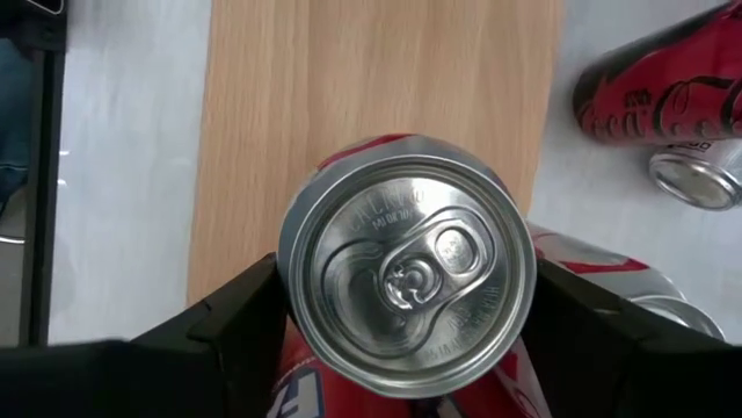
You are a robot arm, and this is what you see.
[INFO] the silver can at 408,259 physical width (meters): 0.056
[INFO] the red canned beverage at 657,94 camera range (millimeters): 193
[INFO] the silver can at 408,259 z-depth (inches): 3.4
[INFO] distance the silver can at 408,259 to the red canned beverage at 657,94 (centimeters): 19.0
